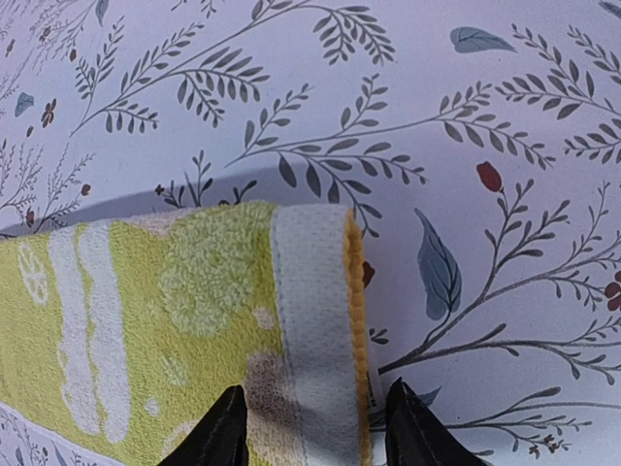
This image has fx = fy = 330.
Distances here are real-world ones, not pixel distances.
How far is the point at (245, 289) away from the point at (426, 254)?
approx. 0.053 m
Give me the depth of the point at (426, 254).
approx. 0.094 m
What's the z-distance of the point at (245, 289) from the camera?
approx. 0.091 m
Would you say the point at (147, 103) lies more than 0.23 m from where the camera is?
no
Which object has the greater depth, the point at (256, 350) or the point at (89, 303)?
the point at (89, 303)
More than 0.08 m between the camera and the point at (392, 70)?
yes
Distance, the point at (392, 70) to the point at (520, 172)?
approx. 0.052 m
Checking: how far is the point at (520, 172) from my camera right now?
approx. 0.087 m
